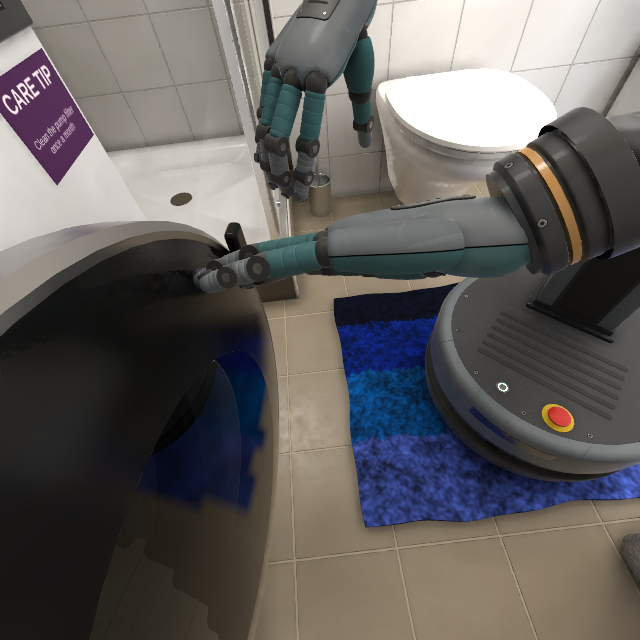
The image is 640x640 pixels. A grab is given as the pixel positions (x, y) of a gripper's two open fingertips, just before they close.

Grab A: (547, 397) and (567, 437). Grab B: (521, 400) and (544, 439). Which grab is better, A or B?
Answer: A

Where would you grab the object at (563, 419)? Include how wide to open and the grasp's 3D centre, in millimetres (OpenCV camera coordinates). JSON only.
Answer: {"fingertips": [[550, 401], [565, 433]], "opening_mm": 54, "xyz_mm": [393, 160, 536]}

